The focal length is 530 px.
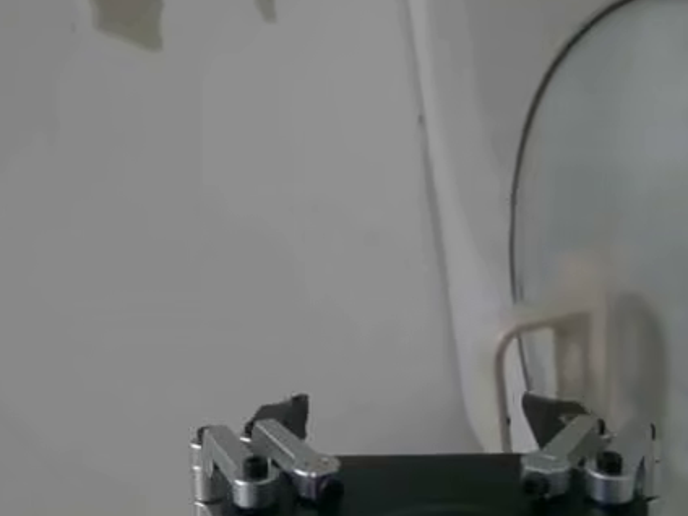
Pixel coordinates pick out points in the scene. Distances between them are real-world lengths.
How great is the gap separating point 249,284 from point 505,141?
33.5cm

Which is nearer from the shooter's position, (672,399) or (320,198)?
(672,399)

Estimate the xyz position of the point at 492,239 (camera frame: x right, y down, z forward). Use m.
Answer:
(0.110, -0.014, 0.387)

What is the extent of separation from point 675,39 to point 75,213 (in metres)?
0.541

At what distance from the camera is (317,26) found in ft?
1.750

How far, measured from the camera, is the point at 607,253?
22.0 cm

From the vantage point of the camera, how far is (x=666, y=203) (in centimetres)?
17.6

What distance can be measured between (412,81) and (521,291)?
29.3cm

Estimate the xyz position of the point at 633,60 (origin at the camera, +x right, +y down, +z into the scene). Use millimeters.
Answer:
(103, -70, 183)

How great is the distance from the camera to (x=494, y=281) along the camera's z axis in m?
0.400

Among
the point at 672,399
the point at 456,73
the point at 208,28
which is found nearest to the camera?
the point at 672,399

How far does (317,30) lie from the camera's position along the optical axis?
0.534 metres

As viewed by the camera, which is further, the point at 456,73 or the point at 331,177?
the point at 331,177

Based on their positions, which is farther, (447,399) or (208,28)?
(447,399)

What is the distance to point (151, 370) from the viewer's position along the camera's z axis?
58.8 cm

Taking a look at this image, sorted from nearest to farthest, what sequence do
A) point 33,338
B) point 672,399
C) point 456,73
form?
point 672,399 < point 456,73 < point 33,338

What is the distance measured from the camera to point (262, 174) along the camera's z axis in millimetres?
556

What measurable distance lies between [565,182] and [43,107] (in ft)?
1.628

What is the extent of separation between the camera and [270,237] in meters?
0.568

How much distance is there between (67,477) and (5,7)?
1.577 ft

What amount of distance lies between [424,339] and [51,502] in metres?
0.457

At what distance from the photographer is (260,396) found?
599 millimetres

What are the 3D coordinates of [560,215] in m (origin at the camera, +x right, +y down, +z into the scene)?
(0.109, -0.021, 0.260)
